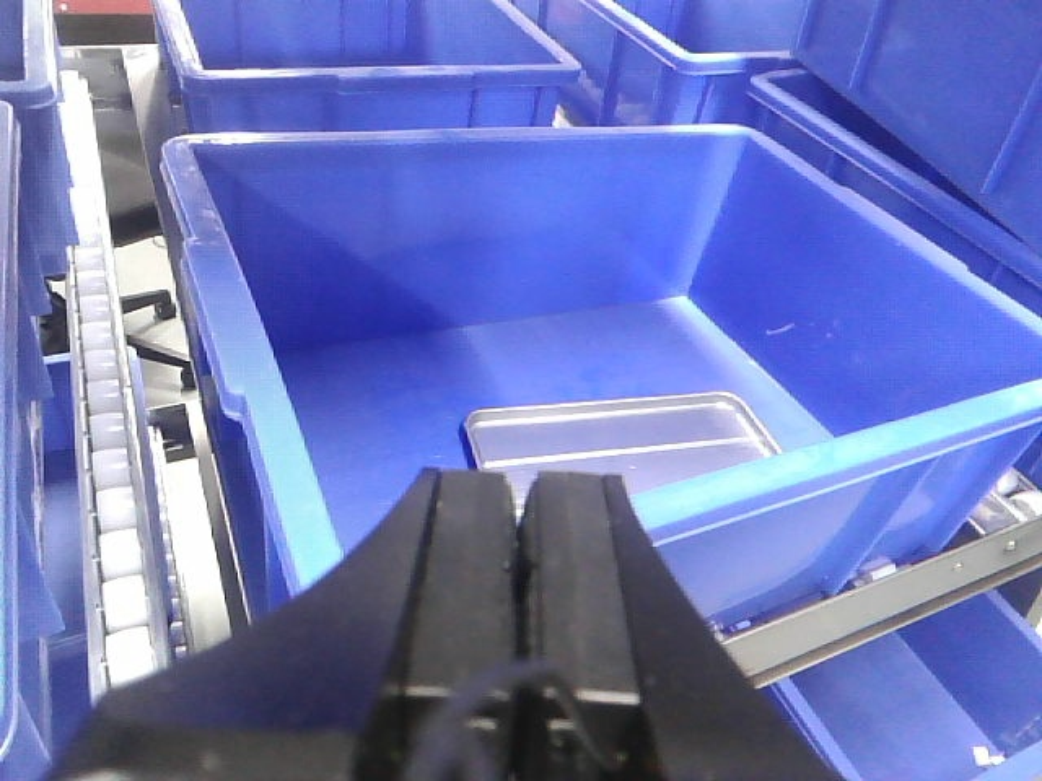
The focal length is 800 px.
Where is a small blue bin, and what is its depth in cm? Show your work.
Location: (349, 85)
Endpoints: (168, 65), (577, 65)
Size in the image = 577 − 168 = 409 px
Real size ≈ 34.8 cm
Distance = focal length × real size ÷ size in the image = 800 × 34.8 ÷ 409 = 68.1 cm
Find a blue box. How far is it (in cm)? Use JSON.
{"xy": [505, 269], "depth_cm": 63.4}
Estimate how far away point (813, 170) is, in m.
0.630
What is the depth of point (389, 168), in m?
0.556
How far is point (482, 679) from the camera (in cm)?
7.7
